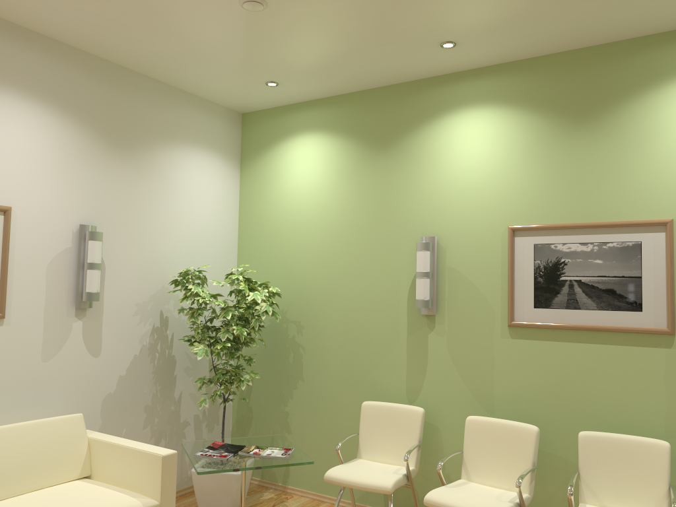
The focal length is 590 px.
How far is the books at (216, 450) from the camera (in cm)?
387.9
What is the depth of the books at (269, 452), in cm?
388.6
